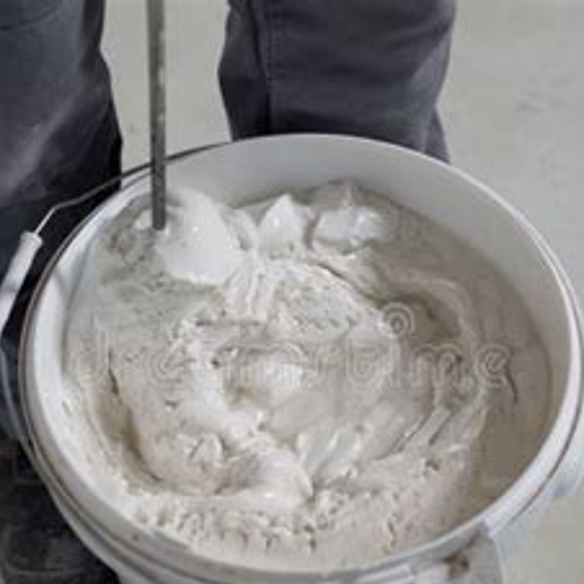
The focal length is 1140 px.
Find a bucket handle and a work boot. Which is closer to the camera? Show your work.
Bucket handle: at (21, 275), depth ≈ 68.5 cm
Work boot: at (37, 538), depth ≈ 86.5 cm
Depths: 68.5 < 86.5
Answer: bucket handle
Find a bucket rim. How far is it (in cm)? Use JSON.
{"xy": [344, 574], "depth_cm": 59.4}
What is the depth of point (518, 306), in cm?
76.7
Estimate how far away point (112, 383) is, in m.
0.729
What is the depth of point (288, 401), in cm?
72.6
